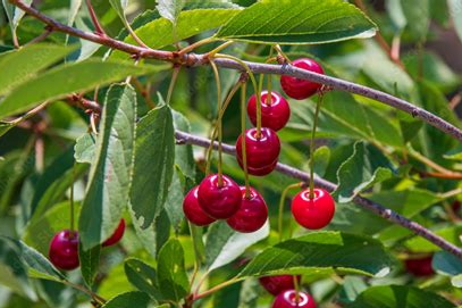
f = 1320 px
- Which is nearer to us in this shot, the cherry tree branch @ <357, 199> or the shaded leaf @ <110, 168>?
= shaded leaf
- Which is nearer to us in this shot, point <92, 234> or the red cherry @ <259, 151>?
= point <92, 234>
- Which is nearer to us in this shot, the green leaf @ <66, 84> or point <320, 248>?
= green leaf @ <66, 84>
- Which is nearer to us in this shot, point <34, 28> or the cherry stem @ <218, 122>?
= cherry stem @ <218, 122>
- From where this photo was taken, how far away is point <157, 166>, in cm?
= 60.5
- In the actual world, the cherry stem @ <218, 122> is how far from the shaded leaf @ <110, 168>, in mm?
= 67
